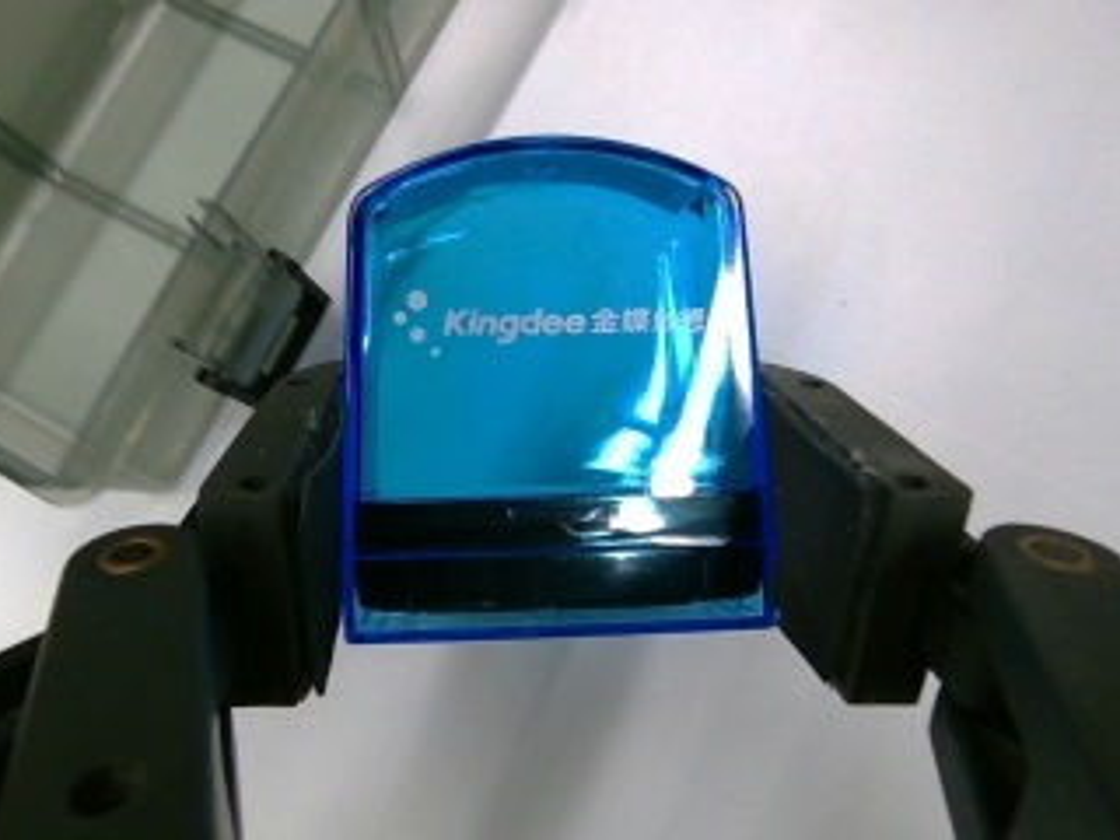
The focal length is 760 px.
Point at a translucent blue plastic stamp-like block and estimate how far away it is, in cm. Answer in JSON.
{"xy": [554, 512], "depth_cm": 8.1}
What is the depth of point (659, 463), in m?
0.082
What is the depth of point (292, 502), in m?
0.069
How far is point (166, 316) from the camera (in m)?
0.117
